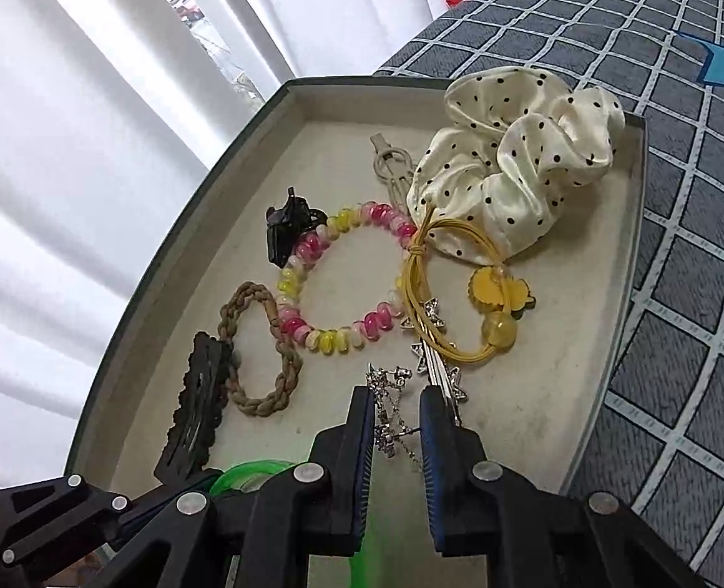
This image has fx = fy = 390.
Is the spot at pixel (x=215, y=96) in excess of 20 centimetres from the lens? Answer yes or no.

Yes

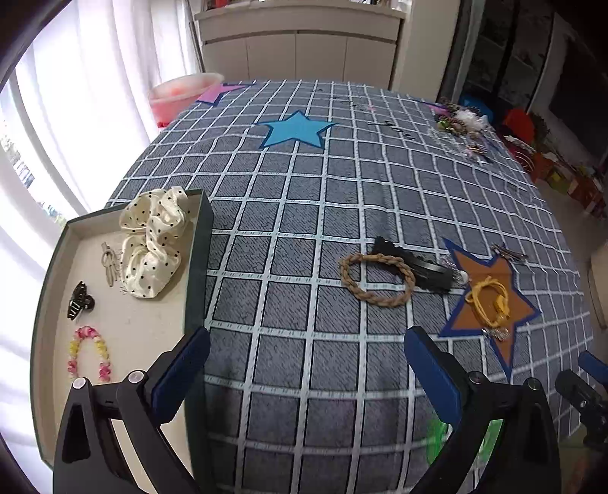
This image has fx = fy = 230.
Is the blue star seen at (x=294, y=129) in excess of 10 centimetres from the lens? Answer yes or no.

Yes

